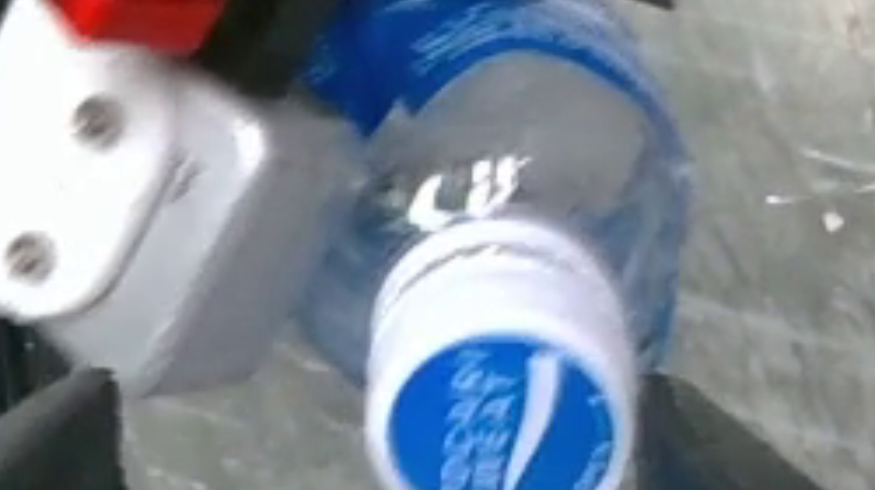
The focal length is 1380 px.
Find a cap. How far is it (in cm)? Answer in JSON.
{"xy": [505, 376], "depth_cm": 14.5}
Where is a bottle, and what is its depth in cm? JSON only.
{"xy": [495, 281], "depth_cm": 15.0}
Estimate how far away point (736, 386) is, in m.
0.43
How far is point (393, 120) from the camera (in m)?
0.18
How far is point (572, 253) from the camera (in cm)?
16.1
